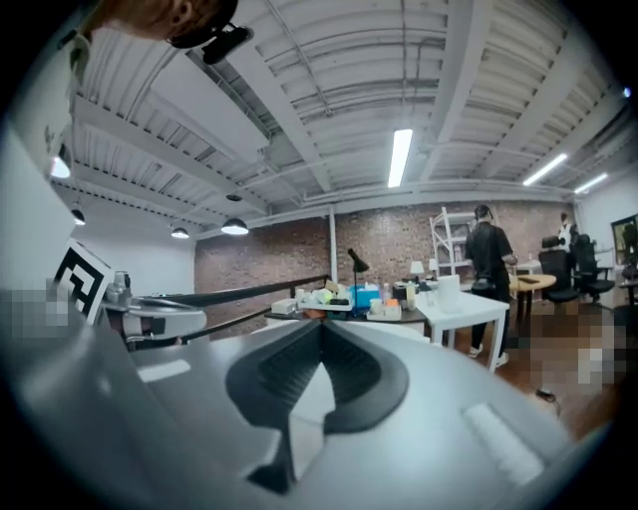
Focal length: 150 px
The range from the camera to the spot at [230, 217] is 467 cm.
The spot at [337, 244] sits 333 cm from the camera.
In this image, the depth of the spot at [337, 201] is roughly 346 cm.
